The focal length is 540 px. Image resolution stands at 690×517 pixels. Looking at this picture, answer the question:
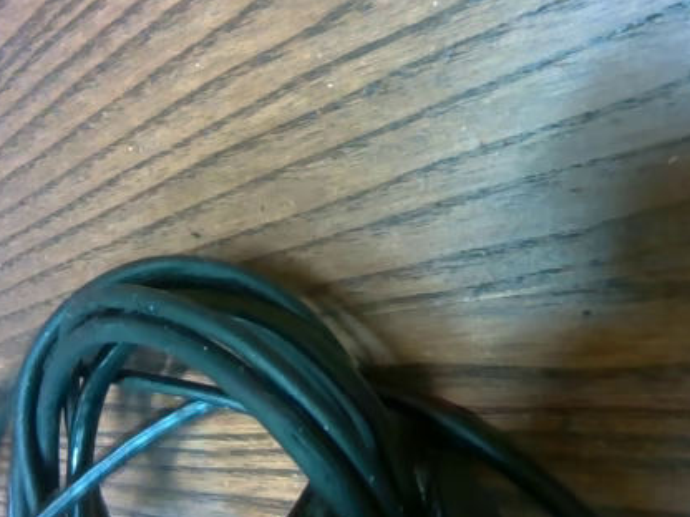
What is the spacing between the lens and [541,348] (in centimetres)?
8.4

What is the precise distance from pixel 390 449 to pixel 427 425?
0.039 ft

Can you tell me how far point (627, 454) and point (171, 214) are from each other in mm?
104

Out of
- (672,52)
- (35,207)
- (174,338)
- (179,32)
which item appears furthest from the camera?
(35,207)

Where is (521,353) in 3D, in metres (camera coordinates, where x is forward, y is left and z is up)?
(0.086, -0.029, -0.016)

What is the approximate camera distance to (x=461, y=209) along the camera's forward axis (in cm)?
8.8

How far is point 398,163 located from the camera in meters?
0.093

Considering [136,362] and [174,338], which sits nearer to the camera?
[174,338]

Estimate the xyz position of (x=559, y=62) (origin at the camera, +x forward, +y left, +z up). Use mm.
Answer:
(77, -32, 29)

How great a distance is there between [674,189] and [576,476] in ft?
0.157

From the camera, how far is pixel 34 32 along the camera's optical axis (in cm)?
14.4

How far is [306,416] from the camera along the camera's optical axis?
8.2 centimetres

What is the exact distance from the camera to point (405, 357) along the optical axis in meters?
0.098

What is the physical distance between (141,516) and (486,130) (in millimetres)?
134

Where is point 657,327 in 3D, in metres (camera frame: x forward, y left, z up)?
(0.074, -0.046, -0.010)

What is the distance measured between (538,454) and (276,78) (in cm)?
8.3

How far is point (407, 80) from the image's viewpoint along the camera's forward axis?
0.091 meters

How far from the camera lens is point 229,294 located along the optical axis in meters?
0.106

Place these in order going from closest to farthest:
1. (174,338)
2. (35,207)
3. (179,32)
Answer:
(174,338), (179,32), (35,207)

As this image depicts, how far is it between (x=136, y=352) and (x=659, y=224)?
0.384 ft

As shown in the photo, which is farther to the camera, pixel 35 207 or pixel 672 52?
pixel 35 207

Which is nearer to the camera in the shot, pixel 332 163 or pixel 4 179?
pixel 332 163

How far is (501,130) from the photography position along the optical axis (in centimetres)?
8.3
